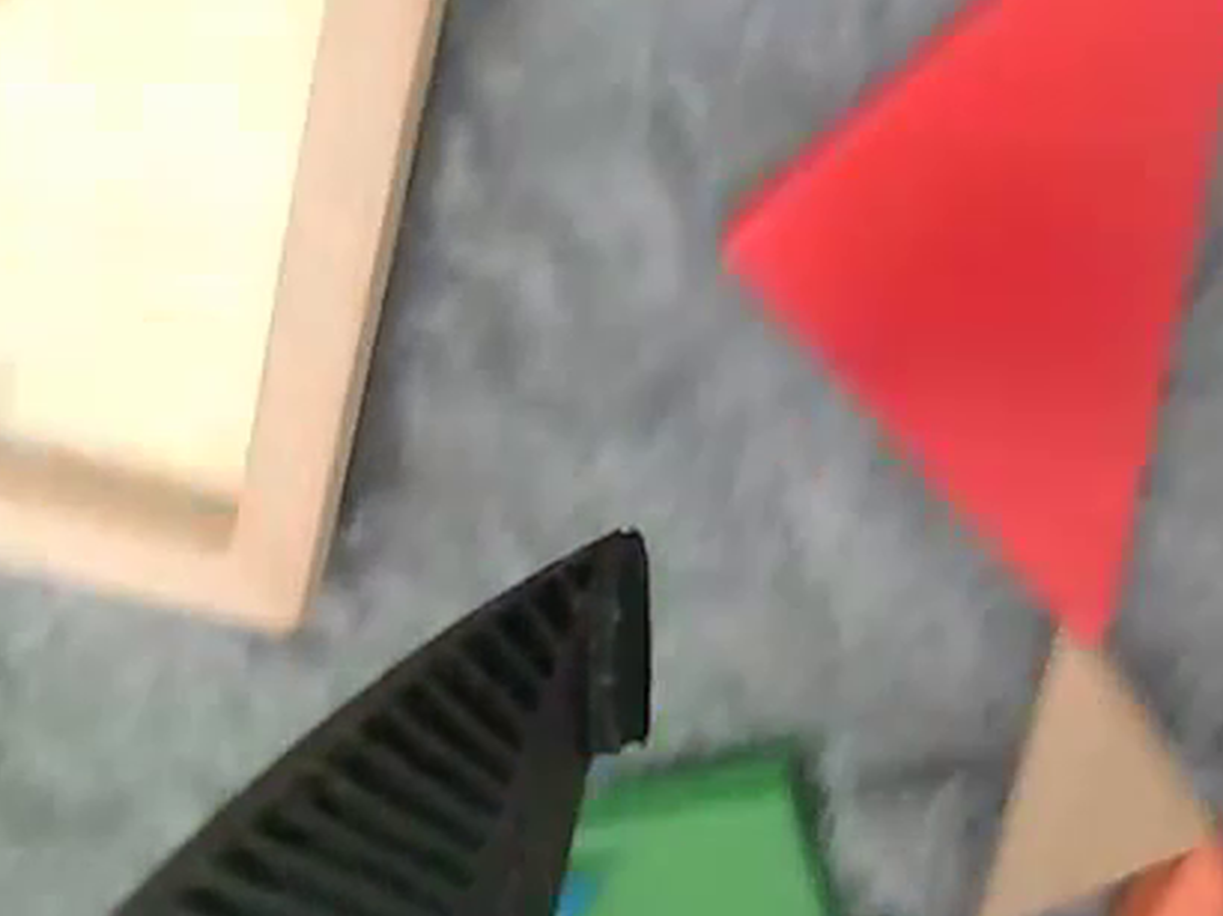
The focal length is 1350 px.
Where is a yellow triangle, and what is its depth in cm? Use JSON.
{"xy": [1105, 804], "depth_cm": 17.7}
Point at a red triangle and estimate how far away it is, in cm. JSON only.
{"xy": [976, 249], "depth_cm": 14.8}
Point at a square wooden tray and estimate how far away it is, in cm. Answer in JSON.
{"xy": [183, 490], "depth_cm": 16.4}
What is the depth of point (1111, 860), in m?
0.18
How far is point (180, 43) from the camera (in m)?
0.14
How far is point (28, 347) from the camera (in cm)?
15.8
